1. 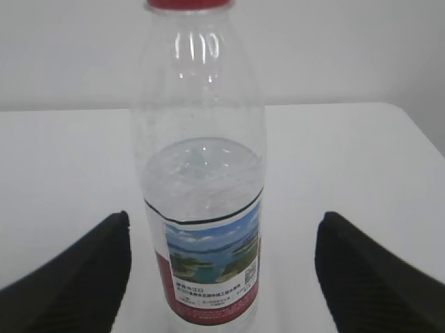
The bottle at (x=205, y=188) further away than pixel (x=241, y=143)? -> No.
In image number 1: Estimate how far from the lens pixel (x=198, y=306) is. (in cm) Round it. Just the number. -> 19
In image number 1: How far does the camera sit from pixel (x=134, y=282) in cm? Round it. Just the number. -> 26
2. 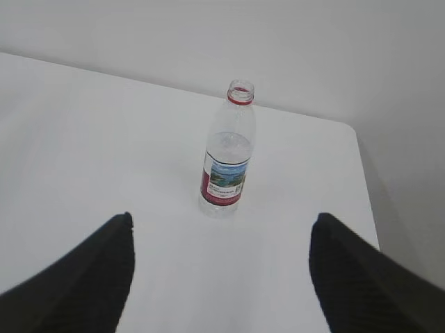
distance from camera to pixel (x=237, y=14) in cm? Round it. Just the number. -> 63
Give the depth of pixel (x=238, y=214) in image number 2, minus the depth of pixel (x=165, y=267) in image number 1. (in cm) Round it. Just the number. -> 35
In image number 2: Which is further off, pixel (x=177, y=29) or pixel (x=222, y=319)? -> pixel (x=177, y=29)
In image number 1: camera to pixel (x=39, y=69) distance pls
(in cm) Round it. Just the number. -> 45
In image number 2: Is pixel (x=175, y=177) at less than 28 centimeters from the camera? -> No.
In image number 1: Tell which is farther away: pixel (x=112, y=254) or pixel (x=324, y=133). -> pixel (x=324, y=133)
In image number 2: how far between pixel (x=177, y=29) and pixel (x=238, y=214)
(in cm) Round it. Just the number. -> 38
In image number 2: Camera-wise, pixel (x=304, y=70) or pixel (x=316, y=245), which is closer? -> pixel (x=316, y=245)
